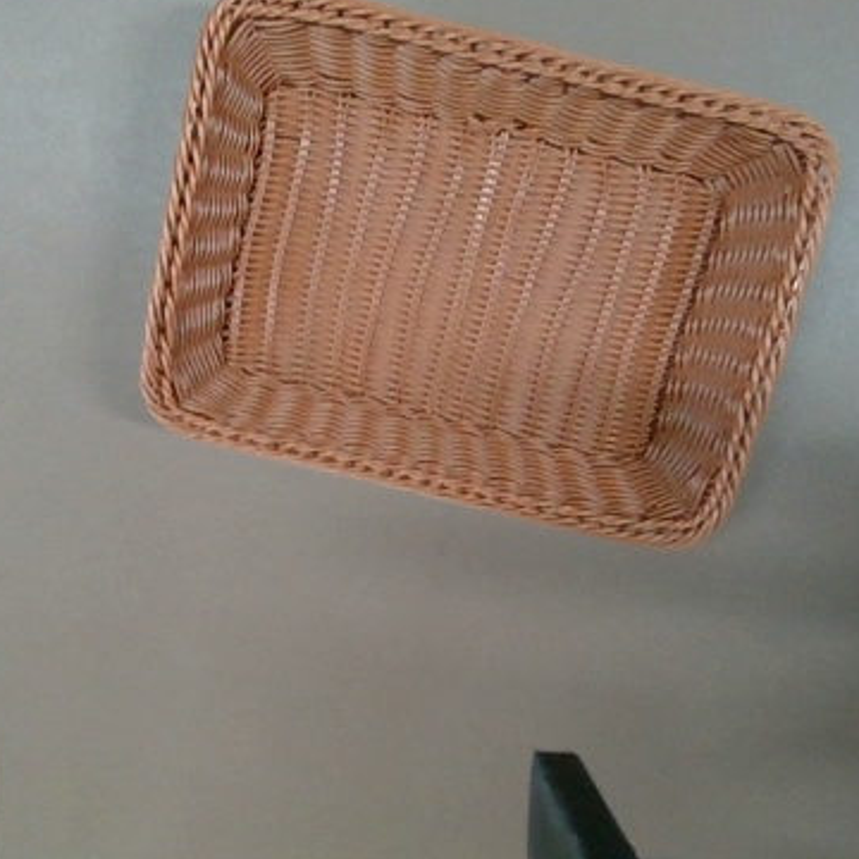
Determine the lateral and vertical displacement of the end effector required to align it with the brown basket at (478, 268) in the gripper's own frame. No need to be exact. Right by 11 centimetres and up by 14 centimetres.
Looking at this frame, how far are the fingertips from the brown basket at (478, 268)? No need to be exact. Roughly 45 centimetres.
